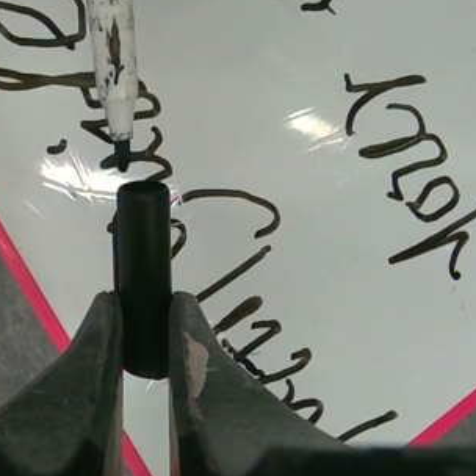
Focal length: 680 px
I'm curious how wide the short black cylindrical cap is. Measure in cm. Leave out the unit.
Answer:
1.1
Length of the short black cylindrical cap? Measure in cm. Leave out the unit.
Answer:
3.9
